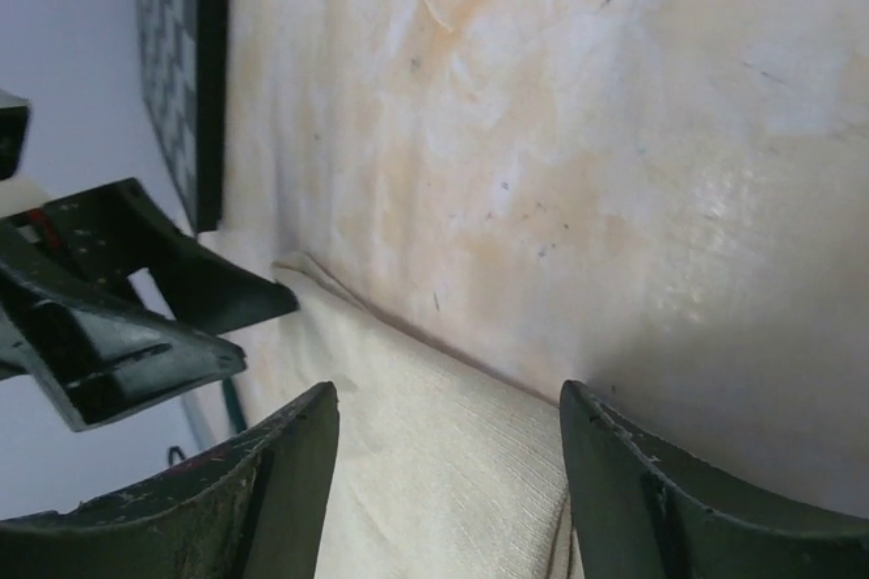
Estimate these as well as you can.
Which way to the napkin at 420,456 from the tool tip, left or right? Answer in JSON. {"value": "left"}
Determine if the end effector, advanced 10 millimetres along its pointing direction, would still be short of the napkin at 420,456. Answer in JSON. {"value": true}
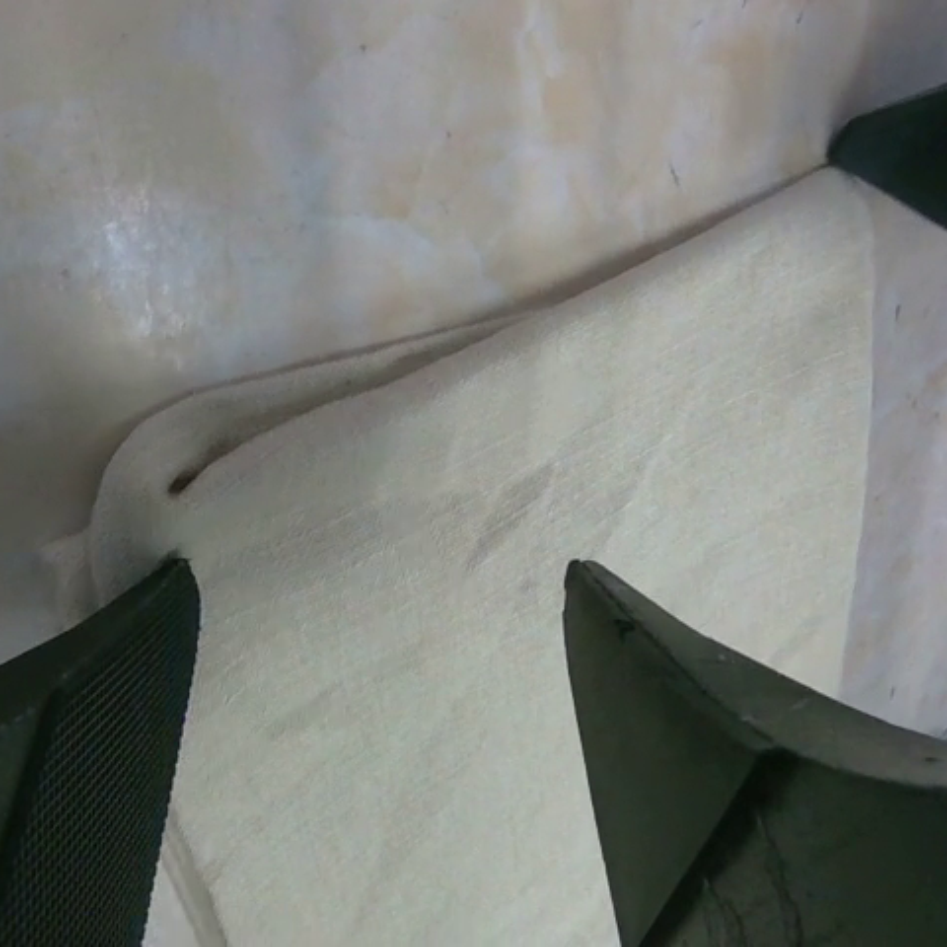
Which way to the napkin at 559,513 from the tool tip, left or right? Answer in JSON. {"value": "right"}
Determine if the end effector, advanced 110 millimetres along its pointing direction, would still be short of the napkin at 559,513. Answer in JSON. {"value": false}
